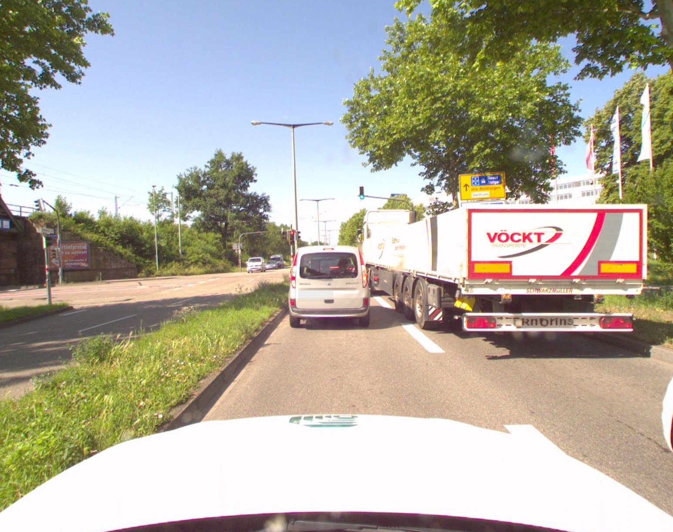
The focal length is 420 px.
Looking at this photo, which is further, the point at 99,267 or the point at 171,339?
the point at 99,267

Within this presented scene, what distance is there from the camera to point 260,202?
253 feet

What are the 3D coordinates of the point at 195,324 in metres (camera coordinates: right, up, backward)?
(-2.62, -1.07, -7.78)

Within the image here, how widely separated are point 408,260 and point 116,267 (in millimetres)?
42394

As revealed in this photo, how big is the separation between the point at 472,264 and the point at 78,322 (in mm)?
11475

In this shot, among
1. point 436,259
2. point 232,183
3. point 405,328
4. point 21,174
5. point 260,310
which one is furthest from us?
point 232,183

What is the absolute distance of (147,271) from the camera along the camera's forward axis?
4569cm

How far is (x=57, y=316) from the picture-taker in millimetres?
14370

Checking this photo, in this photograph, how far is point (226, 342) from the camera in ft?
20.8

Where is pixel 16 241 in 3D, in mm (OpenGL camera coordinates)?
(-30669, 2301, -39029)

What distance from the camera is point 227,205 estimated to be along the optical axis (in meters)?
75.1

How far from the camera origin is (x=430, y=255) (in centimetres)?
779

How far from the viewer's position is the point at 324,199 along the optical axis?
63.3 metres

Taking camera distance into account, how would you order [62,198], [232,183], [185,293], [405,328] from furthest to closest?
[232,183] → [62,198] → [185,293] → [405,328]

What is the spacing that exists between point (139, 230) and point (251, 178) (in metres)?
29.4

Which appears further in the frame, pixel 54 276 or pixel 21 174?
pixel 54 276

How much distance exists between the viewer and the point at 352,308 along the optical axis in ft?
28.9

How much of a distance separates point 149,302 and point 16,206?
107ft

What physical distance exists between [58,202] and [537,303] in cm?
4963

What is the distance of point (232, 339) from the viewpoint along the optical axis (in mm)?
6587

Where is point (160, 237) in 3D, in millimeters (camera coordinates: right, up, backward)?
(-22306, 3509, -52265)

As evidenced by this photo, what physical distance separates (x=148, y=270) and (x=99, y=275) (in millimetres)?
4893

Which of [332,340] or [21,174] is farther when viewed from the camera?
[21,174]
